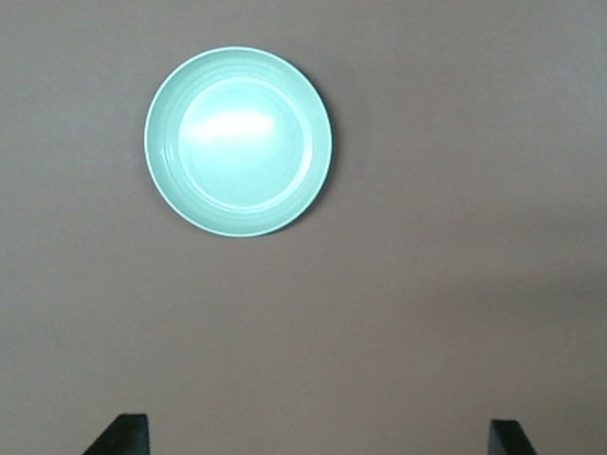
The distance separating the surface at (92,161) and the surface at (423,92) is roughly 0.374 meters.
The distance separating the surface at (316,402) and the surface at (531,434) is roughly 0.257 meters.
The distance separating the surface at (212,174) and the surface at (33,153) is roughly 0.205 meters.
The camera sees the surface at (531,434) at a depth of 0.652 meters.
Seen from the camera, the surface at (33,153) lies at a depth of 0.673 meters.
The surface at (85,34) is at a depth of 0.649 meters.
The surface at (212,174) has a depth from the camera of 0.647 meters.
